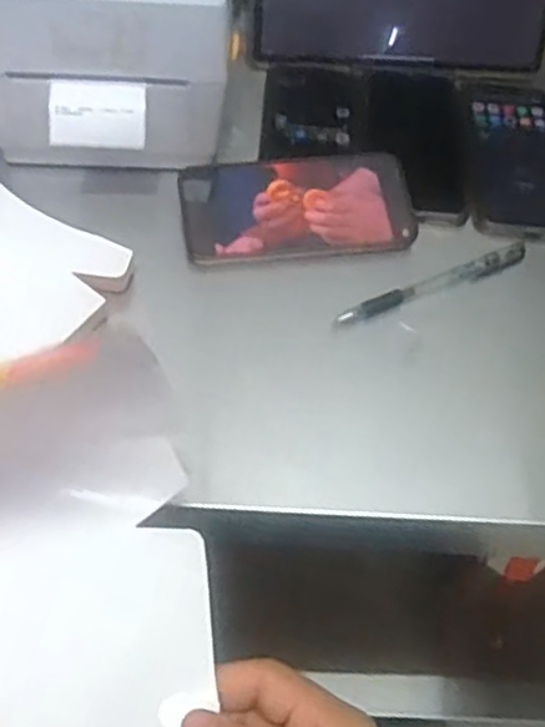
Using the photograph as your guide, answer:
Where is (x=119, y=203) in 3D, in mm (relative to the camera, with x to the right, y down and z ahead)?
(-119, -124, 629)

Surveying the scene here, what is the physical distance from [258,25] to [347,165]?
170 mm

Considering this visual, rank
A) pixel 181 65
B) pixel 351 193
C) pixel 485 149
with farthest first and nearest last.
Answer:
pixel 485 149 → pixel 351 193 → pixel 181 65

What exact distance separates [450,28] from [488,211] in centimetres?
17.8

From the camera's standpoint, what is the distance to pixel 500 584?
1121mm

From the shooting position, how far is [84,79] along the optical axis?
1.728ft

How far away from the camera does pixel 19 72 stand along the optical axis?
1.723ft

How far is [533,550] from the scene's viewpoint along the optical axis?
1113 mm

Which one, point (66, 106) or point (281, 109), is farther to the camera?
point (281, 109)

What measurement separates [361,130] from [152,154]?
17.9 cm

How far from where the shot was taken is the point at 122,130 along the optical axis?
21.13 inches

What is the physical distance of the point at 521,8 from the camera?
660mm

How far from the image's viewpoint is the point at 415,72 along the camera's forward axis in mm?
677

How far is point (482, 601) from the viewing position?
1.133 meters

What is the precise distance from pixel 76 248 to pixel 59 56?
123 mm

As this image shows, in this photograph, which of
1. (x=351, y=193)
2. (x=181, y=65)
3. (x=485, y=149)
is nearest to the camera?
(x=181, y=65)

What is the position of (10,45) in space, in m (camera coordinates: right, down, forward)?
(-0.166, -0.202, 0.513)

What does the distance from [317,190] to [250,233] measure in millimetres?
61

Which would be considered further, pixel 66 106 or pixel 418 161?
pixel 418 161

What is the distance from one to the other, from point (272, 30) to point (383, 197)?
0.199m

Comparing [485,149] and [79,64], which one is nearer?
[79,64]

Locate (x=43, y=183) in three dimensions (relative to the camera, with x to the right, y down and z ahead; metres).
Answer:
(-0.175, -0.137, 0.616)

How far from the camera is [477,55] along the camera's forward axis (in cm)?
68.0
